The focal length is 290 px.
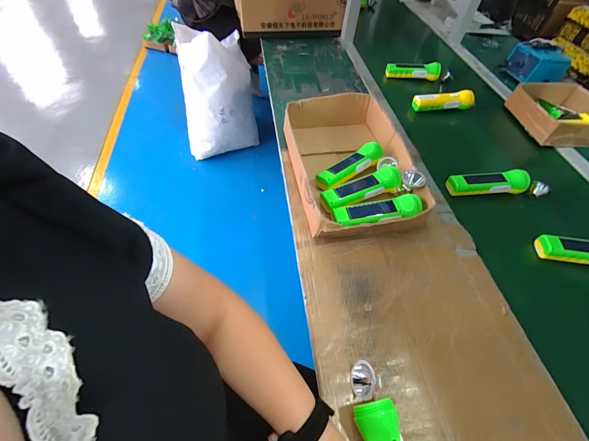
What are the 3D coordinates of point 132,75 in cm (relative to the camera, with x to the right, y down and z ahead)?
(-122.1, -109.8, 220.1)

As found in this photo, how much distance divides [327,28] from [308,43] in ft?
0.36

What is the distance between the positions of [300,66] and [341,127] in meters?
0.34

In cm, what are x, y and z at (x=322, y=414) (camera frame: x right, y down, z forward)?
(3.1, 21.8, 32.6)

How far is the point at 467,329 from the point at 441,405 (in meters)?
0.13

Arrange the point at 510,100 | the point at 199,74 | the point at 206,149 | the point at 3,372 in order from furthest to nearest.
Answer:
1. the point at 206,149
2. the point at 199,74
3. the point at 510,100
4. the point at 3,372

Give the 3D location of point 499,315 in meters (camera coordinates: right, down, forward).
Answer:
(0.336, 0.156, 0.477)

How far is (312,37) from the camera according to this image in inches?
42.46

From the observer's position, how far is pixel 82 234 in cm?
18.4

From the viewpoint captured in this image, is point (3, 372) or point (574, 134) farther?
point (574, 134)

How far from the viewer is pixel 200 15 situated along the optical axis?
140.9 centimetres

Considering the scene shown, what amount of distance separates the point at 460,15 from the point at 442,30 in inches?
4.18

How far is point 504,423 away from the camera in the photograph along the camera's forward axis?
38.6 centimetres

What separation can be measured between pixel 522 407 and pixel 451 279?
0.19 meters

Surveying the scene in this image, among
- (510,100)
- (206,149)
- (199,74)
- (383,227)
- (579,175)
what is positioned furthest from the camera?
(206,149)

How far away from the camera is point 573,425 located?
384 mm

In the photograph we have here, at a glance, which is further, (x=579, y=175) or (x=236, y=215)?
(x=236, y=215)

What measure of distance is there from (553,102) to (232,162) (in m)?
1.33

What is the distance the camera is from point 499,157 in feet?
2.78

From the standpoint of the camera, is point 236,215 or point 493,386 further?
point 236,215

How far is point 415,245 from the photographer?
1.790 ft

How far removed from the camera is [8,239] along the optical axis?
171 mm

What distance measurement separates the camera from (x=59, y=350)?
15.0cm
